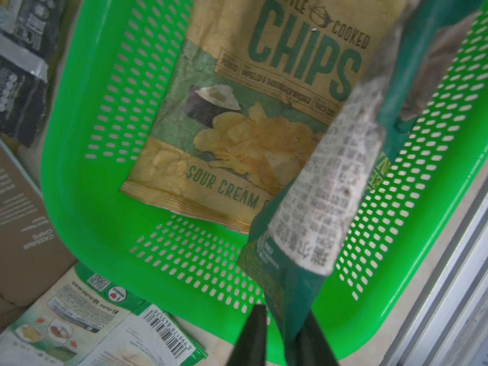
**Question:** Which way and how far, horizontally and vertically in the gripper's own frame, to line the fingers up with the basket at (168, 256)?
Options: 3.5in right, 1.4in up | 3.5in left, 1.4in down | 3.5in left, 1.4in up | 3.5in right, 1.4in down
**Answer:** 3.5in left, 1.4in down

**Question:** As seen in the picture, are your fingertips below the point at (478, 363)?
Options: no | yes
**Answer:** no

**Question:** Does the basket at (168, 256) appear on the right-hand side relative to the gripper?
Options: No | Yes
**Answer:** No

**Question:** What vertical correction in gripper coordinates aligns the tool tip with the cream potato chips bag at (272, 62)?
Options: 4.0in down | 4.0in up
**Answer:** 4.0in up

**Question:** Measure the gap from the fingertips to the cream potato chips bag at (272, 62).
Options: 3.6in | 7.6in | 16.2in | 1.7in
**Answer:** 7.6in

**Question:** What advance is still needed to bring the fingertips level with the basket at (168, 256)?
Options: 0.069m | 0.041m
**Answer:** 0.069m

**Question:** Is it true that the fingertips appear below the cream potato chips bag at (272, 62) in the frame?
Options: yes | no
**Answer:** yes

